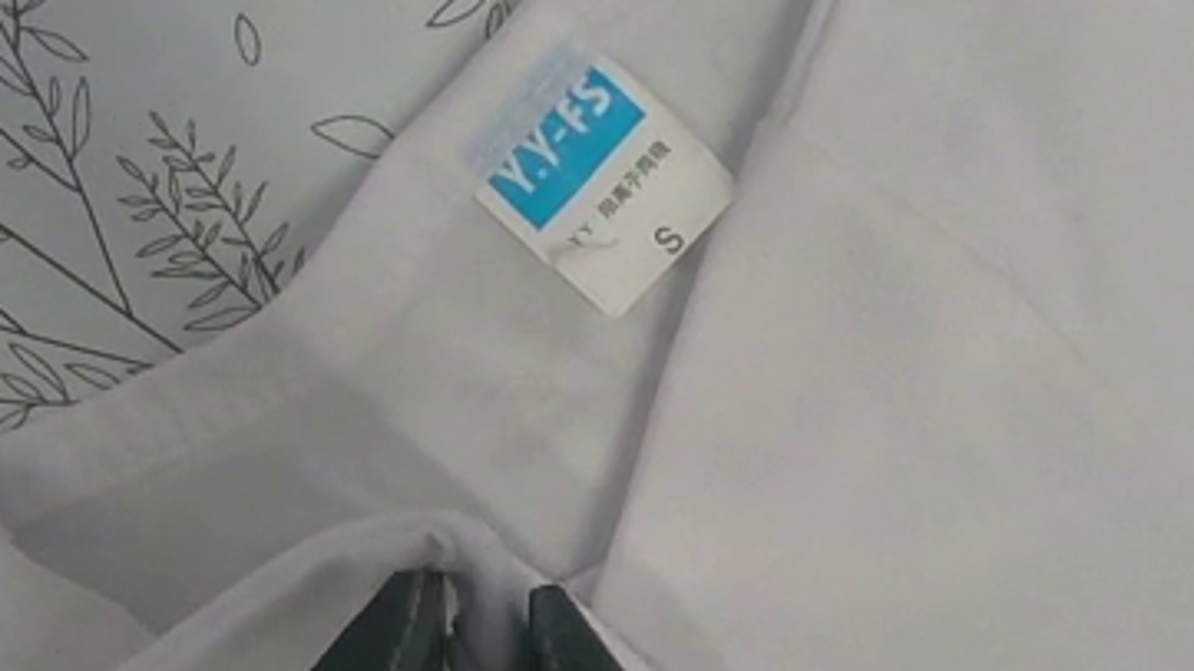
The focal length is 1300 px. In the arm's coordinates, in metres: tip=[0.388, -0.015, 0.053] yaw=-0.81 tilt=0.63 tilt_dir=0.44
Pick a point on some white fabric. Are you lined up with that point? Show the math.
White fabric: pixel (1089, 461)
Where the gripper would land if lowered straight down: (423, 515)
Offset right in the picture ≈ 0.106 m
Offset up in the picture ≈ 0.003 m
Picture right, in the arm's axes = (cos(yaw), sin(yaw)) = (cos(-0.81), sin(-0.81)) = (0.689, -0.724)
Picture up, in the arm's axes = (-sin(yaw), cos(yaw)) = (0.724, 0.689)
Move = offset right * picture right + offset up * picture up = 0.106 * (0.689, -0.724) + 0.003 * (0.724, 0.689) = (0.075, -0.075) m
Goal = tip + move = (0.388, -0.015) + (0.075, -0.075) = (0.463, -0.090) m
Distance to move = sqrt(0.075^2 + (-0.075)^2) = 0.106 m
Lined up (within 0.02 m)? 0.106 >= 0.02, so no
